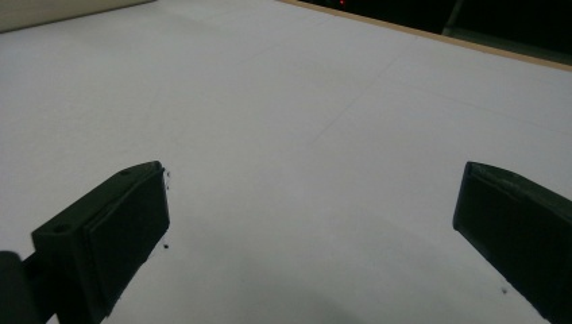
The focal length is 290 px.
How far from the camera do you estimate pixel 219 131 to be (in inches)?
8.05

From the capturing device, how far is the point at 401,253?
5.62 inches

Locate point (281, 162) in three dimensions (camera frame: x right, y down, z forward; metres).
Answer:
(-0.003, 0.001, 0.185)

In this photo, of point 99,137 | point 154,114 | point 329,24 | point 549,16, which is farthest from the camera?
point 549,16

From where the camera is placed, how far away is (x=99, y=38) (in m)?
0.313

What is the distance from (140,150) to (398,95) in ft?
0.696

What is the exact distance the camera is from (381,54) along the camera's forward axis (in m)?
0.326

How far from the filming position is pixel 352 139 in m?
0.208

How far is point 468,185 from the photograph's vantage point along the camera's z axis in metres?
0.083

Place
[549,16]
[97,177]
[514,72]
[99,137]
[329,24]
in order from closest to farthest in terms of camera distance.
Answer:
[97,177]
[99,137]
[514,72]
[329,24]
[549,16]

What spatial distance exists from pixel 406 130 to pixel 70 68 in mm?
292

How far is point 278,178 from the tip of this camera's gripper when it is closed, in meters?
0.063

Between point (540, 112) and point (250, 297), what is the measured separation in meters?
0.291

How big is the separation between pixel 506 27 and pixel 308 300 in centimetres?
166.9

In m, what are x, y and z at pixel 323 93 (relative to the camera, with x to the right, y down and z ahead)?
(0.032, -0.059, 0.253)

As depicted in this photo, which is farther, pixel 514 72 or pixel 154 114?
pixel 514 72

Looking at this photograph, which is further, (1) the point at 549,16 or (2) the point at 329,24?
(1) the point at 549,16

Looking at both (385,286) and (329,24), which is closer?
(385,286)

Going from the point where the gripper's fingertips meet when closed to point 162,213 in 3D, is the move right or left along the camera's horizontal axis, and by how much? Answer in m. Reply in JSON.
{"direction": "left", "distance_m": 0.044}

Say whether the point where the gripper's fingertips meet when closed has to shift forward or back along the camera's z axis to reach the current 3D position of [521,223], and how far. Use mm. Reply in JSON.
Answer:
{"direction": "back", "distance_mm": 42}

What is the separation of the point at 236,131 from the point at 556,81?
34.0 centimetres

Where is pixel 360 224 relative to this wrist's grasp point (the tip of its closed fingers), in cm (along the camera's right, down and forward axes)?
(3.1, 2.6, 4.1)

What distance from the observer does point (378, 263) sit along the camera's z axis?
138mm

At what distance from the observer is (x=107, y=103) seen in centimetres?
22.2

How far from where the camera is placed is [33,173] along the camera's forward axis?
165 mm

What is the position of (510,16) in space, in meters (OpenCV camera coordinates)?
(0.983, -0.632, 1.272)

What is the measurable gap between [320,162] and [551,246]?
130 mm
